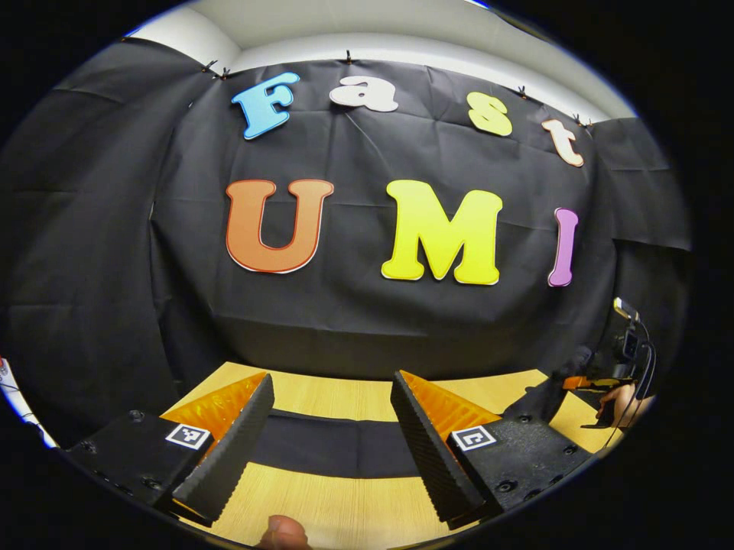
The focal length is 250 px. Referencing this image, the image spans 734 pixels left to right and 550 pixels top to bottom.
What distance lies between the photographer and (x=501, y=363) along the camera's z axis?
728 mm

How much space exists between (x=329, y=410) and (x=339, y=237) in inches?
20.57

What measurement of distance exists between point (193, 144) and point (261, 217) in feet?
1.472

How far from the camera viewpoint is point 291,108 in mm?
628

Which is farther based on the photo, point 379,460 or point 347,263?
point 347,263

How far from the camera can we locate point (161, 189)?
55.6 cm

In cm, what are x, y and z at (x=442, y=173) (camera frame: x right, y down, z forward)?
(22.2, -32.8, 62.3)

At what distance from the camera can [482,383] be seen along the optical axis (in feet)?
2.264

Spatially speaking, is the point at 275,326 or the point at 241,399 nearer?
the point at 241,399

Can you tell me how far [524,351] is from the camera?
0.727m

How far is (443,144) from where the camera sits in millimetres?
629

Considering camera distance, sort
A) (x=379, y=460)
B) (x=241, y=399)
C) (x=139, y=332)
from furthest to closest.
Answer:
(x=139, y=332), (x=379, y=460), (x=241, y=399)

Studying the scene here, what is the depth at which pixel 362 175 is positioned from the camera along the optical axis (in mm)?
627

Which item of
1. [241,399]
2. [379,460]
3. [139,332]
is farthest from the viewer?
[139,332]

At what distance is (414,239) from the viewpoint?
623 mm

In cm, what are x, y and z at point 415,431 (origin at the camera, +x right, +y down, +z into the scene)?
(2.5, 8.2, 9.1)

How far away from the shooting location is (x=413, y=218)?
61.8cm

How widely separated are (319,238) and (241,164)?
0.404 meters

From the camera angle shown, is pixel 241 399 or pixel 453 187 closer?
pixel 241 399

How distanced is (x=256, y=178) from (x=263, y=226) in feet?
0.612

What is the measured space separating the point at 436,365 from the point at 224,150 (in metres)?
1.062

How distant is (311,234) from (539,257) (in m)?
0.698

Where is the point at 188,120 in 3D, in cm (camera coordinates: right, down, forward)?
(-64.8, -68.2, 55.6)
